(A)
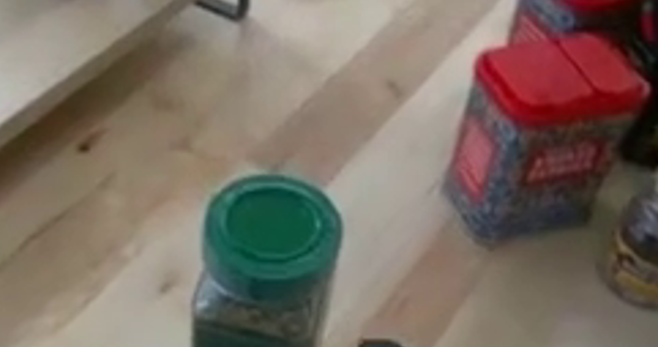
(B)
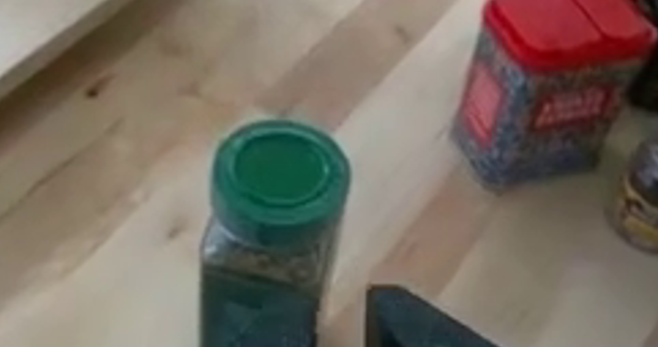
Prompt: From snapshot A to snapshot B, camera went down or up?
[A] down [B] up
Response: [A] down

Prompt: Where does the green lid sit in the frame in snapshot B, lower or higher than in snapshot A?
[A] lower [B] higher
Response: [B] higher

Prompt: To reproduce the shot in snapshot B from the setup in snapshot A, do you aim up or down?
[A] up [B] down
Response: [B] down

